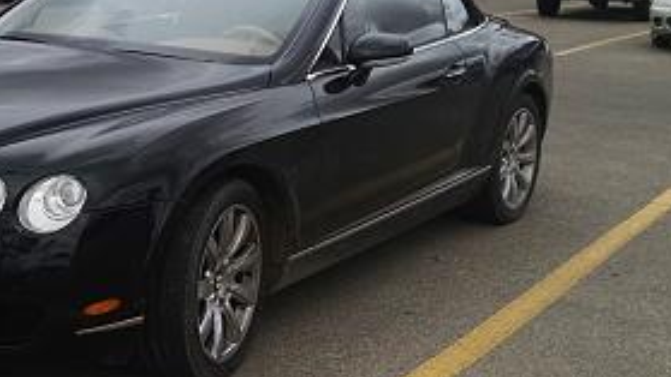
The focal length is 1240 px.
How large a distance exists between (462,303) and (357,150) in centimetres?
93

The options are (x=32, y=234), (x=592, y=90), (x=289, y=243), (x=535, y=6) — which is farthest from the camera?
(x=535, y=6)

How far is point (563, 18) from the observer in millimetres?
22022

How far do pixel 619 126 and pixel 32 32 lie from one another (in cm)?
637

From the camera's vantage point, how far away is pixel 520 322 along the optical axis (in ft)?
17.5

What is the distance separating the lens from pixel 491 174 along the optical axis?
263 inches

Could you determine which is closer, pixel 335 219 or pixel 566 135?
pixel 335 219

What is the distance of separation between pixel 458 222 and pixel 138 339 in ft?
10.7

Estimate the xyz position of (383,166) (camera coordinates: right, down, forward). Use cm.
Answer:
(20, -9, 538)

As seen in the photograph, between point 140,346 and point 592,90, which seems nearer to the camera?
point 140,346

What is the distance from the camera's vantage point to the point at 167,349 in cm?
410

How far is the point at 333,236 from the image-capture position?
503 cm

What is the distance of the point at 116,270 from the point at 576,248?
335cm

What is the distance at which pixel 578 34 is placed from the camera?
62.2ft

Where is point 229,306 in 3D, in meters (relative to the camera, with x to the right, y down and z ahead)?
(-0.38, 0.42, 4.44)

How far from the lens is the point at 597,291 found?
5853 millimetres

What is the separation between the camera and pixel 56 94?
14.1ft

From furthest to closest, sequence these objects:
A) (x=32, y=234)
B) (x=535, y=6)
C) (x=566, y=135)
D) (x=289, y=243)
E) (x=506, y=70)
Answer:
(x=535, y=6) > (x=566, y=135) > (x=506, y=70) > (x=289, y=243) > (x=32, y=234)

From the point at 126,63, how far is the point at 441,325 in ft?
5.62

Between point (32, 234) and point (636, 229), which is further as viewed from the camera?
point (636, 229)

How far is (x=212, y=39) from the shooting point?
5.05 metres

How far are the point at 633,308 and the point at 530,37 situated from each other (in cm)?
219

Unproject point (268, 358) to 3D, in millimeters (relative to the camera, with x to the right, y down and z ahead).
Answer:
(-258, 651, 4735)
